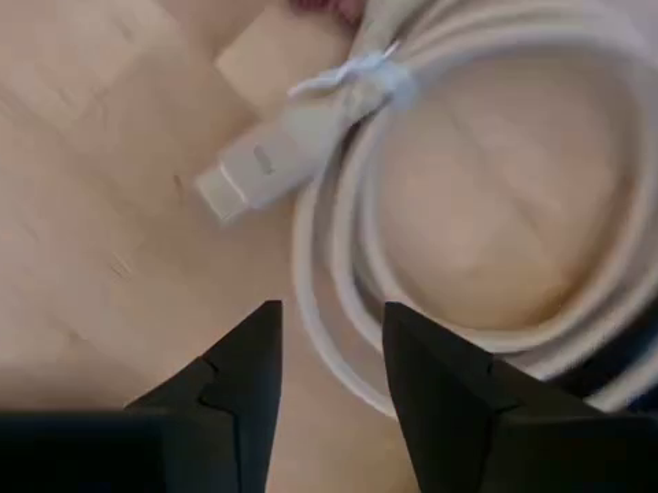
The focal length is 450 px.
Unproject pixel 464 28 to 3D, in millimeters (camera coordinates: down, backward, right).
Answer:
(-63, -132, 39)

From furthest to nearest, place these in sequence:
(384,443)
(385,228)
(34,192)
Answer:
(384,443) > (385,228) > (34,192)

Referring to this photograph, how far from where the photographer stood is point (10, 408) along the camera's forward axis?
141 millimetres

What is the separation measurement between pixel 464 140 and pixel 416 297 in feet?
0.185

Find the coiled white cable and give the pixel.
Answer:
(503, 206)

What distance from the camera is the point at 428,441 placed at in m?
0.083

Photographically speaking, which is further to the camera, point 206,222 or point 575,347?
point 575,347

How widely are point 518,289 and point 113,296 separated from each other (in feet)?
0.471

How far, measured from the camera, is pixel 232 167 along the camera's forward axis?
13.7 cm

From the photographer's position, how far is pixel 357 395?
0.535ft

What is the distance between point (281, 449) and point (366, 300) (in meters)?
0.068

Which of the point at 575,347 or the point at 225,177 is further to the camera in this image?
the point at 575,347

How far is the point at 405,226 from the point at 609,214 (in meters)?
0.078

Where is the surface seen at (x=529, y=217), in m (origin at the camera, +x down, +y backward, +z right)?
(-0.010, -0.165, 0.071)

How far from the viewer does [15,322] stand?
0.135 meters

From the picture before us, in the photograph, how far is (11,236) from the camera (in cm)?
12.8

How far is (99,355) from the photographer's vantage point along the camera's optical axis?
144mm

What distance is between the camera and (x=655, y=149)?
163 mm
